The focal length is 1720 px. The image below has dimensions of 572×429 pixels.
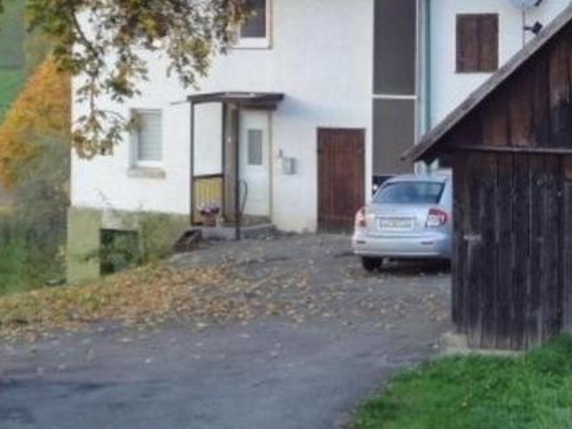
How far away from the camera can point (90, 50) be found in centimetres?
2088

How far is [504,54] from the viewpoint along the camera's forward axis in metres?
29.3

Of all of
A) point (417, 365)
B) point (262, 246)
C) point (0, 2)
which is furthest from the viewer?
point (262, 246)

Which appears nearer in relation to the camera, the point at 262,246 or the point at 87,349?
the point at 87,349

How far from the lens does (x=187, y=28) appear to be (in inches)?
840

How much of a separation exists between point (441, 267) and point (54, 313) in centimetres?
580

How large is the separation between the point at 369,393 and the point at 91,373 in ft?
10.8

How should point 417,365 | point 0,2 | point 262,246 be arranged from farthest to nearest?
point 262,246 → point 0,2 → point 417,365

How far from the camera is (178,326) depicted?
20.7m

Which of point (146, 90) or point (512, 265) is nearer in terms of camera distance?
point (512, 265)

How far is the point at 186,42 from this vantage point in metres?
21.4

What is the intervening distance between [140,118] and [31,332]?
1345 centimetres

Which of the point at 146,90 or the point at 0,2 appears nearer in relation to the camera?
the point at 0,2

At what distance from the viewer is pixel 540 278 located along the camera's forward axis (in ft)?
53.9

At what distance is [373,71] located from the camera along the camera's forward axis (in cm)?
3094

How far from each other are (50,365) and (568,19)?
6.47 m

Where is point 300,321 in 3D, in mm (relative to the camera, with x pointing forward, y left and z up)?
(20566, -170, -1270)

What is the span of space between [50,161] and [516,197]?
91.6 feet

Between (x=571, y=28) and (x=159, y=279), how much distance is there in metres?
11.7

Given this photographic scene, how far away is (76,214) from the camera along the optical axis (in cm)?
3514

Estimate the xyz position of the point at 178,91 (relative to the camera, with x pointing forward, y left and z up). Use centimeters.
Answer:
(3369, 210, 241)

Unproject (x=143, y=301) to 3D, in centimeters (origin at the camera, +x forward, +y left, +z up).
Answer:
(2370, 194, -118)

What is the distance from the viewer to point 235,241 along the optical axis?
103ft
